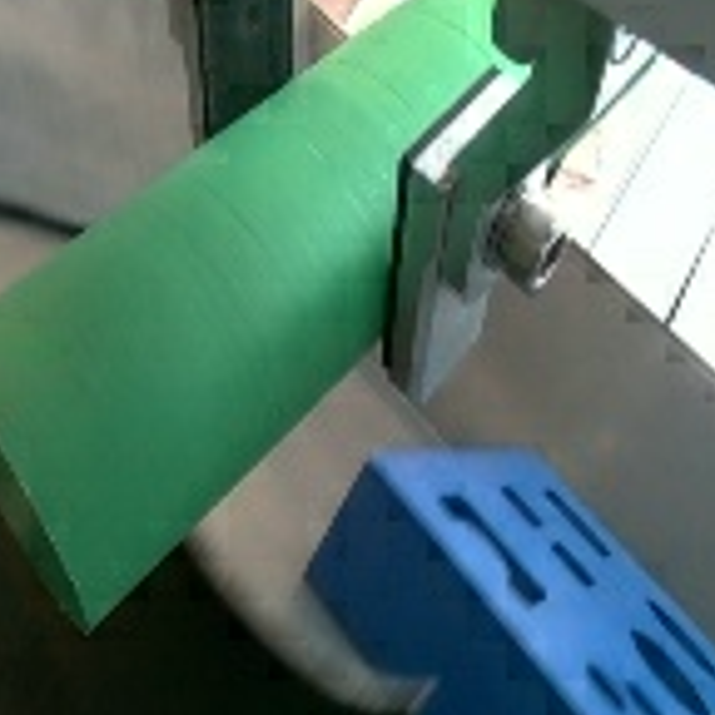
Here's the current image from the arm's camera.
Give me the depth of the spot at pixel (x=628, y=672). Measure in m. Close to 0.330m.
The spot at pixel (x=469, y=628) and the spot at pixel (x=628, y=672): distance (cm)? Straight line: 8.6cm.
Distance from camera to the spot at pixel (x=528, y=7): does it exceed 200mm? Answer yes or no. No
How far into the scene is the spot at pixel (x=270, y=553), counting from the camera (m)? About 0.320m from the camera.
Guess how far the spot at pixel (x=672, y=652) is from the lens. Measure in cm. The camera is 39.3cm from the spot at pixel (x=672, y=652).
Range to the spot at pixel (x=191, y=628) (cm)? Roughly 17.5cm.
